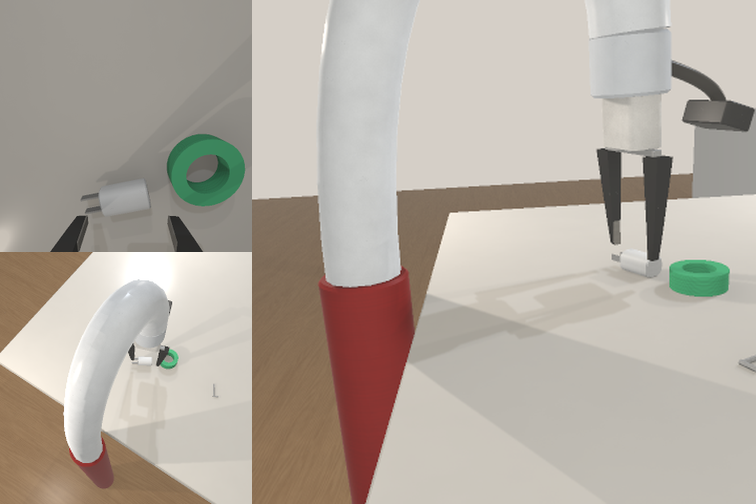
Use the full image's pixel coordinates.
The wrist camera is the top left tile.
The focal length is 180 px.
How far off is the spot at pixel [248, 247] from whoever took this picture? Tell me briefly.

About 0.157 m from the camera.

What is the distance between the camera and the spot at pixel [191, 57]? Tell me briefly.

That's 0.135 m.

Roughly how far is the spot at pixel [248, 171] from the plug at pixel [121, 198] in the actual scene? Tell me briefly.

Approximately 0.111 m.

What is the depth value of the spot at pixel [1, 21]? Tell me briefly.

0.136 m from the camera.

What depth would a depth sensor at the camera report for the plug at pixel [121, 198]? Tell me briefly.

Around 0.130 m.

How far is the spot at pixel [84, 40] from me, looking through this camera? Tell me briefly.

0.136 m, roughly.

